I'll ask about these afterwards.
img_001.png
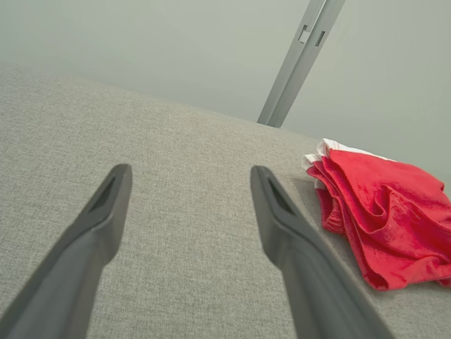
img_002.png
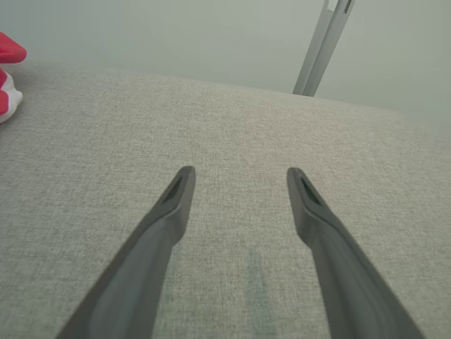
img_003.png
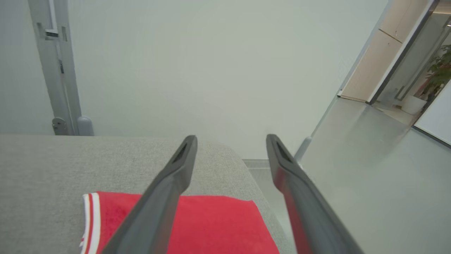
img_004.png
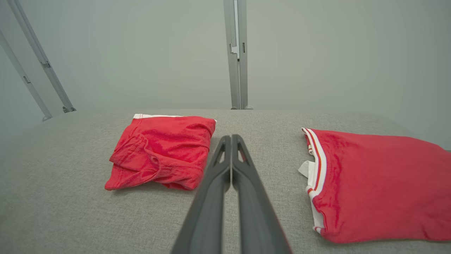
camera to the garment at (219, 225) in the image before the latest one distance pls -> Somewhere near 21.0 cm.
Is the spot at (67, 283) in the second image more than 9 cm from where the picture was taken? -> yep
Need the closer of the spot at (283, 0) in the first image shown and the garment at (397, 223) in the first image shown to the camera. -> The nearer one is the garment at (397, 223) in the first image shown.
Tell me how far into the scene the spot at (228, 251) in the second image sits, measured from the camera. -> The spot at (228, 251) in the second image sits about 14.0 cm away.
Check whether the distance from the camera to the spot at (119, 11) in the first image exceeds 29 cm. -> yep
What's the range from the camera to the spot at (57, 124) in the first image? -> Close to 29.4 cm.
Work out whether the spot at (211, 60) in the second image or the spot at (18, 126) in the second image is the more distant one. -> The spot at (211, 60) in the second image, by depth.
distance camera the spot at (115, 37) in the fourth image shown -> The depth is 75.0 cm.
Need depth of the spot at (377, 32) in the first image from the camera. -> Close to 72.4 cm.
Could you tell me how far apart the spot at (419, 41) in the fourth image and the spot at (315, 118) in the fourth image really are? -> Close to 48.8 cm.
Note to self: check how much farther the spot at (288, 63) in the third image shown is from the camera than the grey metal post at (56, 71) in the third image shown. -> Depth difference is 17.8 cm.
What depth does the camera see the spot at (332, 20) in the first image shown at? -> It's about 69.9 cm away.
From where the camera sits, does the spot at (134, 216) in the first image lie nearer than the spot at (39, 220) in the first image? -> nope
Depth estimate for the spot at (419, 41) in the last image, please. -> That's 52.2 cm.
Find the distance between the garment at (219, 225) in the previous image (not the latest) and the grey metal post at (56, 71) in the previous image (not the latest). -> About 59.9 cm apart.
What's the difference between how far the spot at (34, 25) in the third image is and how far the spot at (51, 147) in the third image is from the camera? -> Approximately 11.8 cm.
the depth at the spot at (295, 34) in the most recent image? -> Depth: 60.9 cm.
